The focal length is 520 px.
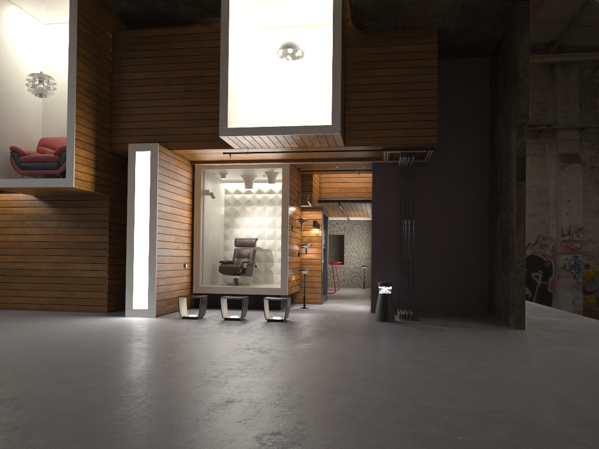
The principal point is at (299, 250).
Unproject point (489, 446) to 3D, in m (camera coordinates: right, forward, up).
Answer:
(1.09, 2.97, -1.12)

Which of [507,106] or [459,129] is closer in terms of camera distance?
[507,106]

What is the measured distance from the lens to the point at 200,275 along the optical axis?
10.9 m

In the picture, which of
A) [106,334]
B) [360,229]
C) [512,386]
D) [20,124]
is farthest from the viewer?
[360,229]

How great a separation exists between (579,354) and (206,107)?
7221mm

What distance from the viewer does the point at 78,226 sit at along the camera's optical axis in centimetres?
990

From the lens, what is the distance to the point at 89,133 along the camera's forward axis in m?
9.11

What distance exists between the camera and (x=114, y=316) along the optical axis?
9.20 metres

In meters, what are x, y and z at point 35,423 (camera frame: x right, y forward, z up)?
(-1.67, 3.28, -1.10)

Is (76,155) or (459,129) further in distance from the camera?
(459,129)

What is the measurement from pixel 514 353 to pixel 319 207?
693cm

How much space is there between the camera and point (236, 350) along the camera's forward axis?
235 inches

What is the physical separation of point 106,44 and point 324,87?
4164 millimetres

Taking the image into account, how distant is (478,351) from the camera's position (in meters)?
6.08

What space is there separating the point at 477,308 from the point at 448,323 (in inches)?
64.5

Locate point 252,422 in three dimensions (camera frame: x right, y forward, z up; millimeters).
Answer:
(-300, 3342, -1114)

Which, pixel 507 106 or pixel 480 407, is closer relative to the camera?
pixel 480 407

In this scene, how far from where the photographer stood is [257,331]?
7571 mm

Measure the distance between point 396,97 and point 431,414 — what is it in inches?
264

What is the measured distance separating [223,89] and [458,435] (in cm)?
695

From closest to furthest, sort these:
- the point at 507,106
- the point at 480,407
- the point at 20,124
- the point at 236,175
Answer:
the point at 480,407 → the point at 507,106 → the point at 20,124 → the point at 236,175

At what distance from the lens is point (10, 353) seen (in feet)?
18.3

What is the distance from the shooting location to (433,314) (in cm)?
1017
